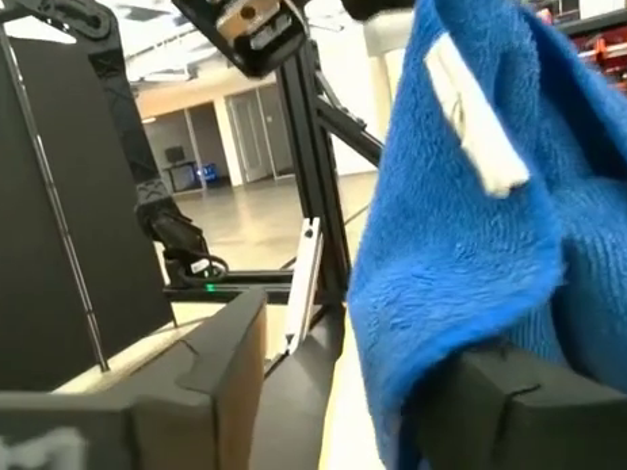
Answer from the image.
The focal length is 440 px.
Longest visible extent of the small white sewn-in tag? Answer in a sentence.
In real life, the small white sewn-in tag is about 3 centimetres long.
